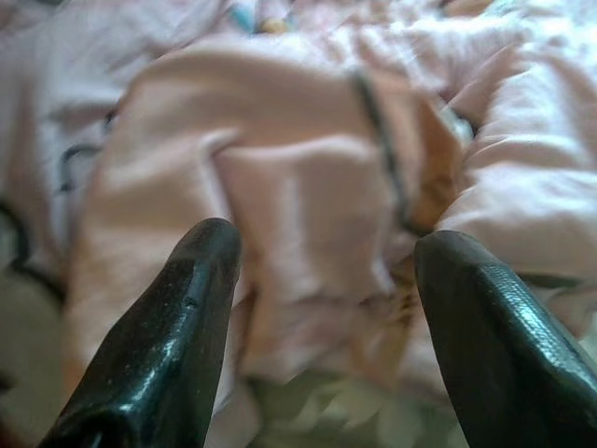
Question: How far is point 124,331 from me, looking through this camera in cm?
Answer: 6.1 centimetres

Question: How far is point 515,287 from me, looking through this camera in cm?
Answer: 6.7 centimetres

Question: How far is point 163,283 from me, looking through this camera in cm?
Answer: 6.9 centimetres

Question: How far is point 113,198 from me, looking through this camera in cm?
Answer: 17.4 centimetres

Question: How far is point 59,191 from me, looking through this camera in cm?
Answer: 22.9 centimetres

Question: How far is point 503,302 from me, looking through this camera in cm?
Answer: 6.4 centimetres

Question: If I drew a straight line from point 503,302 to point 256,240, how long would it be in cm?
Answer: 13.8 centimetres

